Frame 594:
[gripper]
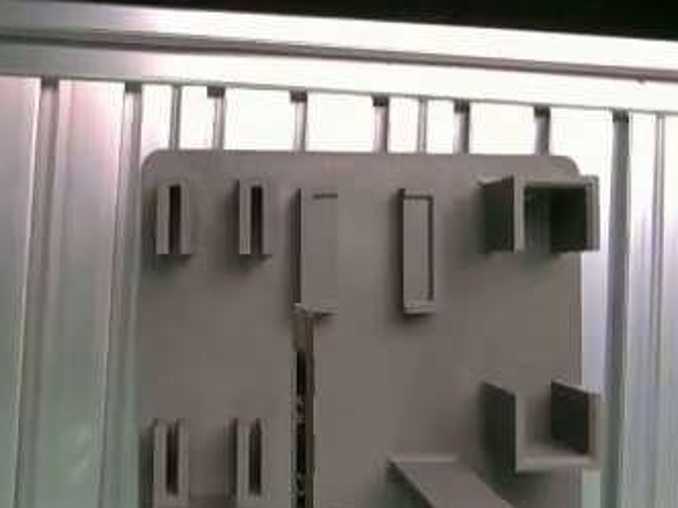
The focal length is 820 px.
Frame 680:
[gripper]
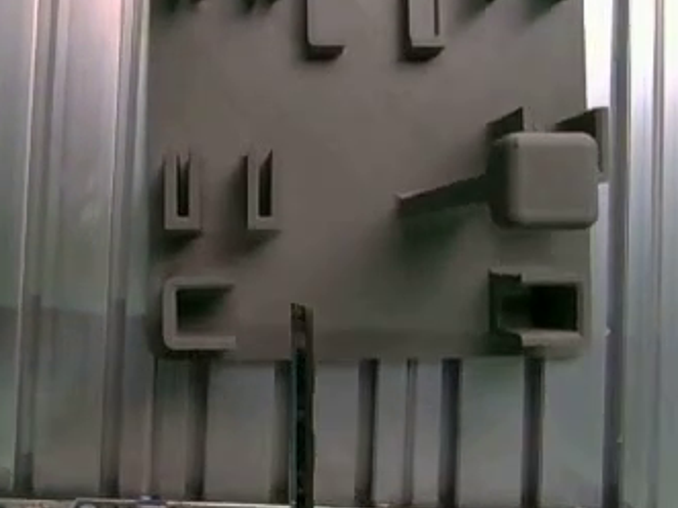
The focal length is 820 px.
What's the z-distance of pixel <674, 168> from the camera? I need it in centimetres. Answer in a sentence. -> The camera is 41.2 centimetres from pixel <674, 168>.
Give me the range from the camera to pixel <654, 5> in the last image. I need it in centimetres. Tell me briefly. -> Roughly 41.2 centimetres from the viewpoint.
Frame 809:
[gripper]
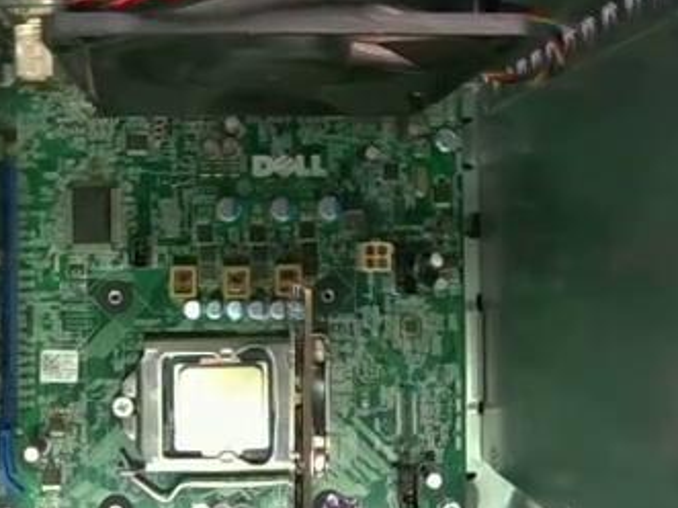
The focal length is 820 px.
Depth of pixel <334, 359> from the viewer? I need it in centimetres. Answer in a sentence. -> I'd say 29.3 centimetres.
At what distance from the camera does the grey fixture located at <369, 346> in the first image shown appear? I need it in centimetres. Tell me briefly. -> About 38.3 centimetres.
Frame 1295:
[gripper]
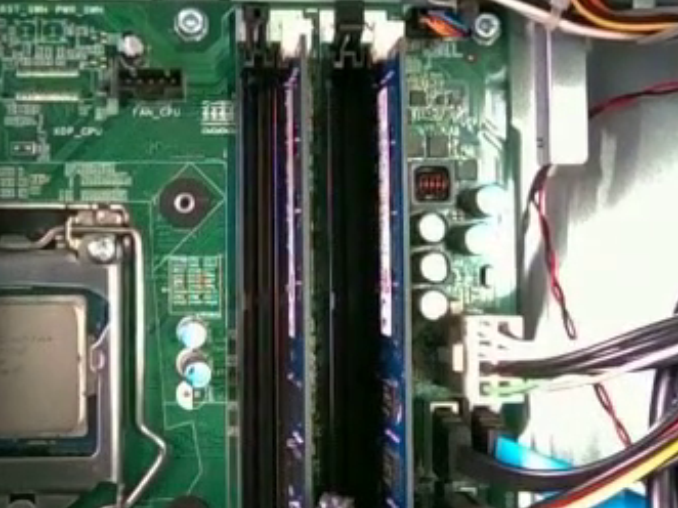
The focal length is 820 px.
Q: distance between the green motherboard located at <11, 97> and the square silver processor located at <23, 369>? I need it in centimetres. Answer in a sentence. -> I get 6.5 centimetres.
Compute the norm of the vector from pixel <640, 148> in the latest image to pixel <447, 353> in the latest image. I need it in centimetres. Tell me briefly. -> About 8.6 centimetres apart.
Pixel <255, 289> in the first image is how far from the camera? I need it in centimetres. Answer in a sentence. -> It's 37.6 centimetres away.
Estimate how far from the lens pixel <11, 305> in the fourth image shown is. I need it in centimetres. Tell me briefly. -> Roughly 18.0 centimetres.
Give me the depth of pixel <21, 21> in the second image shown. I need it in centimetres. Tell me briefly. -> 36.3 centimetres, roughly.
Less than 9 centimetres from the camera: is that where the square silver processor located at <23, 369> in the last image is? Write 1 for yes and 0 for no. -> 0
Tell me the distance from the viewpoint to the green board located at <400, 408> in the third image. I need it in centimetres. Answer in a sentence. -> The depth is 29.7 centimetres.
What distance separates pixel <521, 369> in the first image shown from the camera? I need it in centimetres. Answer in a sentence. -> Its depth is about 39.3 centimetres.
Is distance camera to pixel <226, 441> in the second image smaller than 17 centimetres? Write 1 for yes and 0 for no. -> 0
